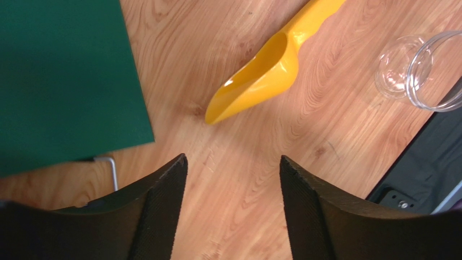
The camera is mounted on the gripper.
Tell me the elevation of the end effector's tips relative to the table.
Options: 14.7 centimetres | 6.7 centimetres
14.7 centimetres
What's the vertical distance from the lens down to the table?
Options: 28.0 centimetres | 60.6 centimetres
28.0 centimetres
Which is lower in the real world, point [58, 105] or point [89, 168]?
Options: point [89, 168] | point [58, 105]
point [89, 168]
